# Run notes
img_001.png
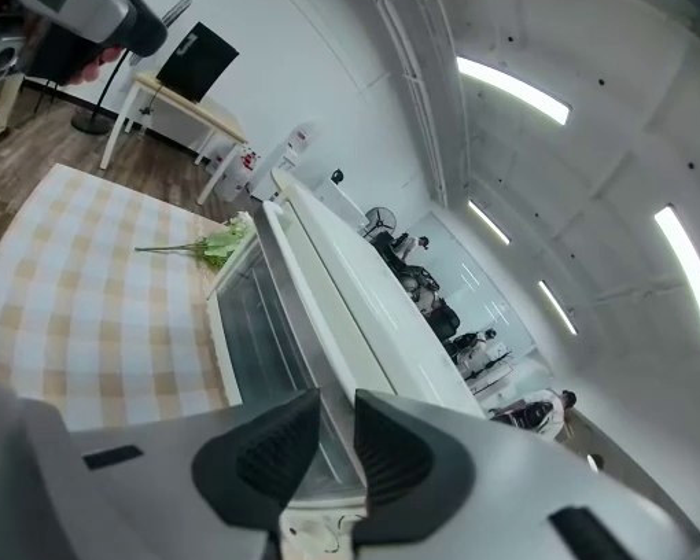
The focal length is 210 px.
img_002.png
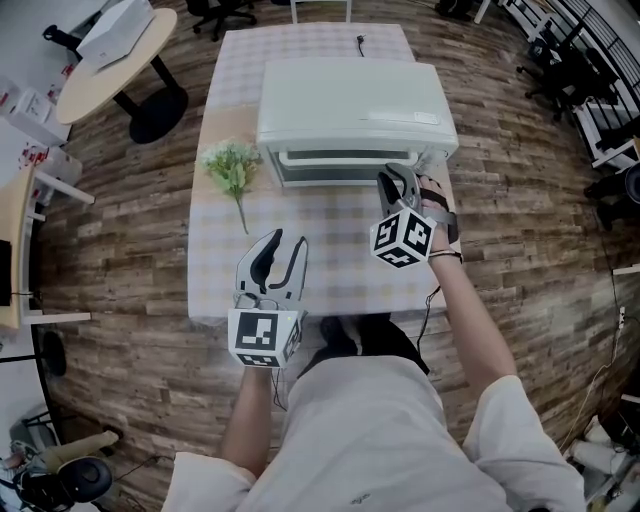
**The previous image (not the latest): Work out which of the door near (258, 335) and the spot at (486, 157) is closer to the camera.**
the door near (258, 335)

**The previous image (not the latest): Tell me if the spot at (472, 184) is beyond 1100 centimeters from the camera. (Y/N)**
N

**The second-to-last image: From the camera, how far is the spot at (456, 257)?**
around 491 centimeters

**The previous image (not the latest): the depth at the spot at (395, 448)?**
around 7 centimeters

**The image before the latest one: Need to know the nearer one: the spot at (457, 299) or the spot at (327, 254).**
the spot at (327, 254)

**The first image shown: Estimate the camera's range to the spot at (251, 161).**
around 206 centimeters

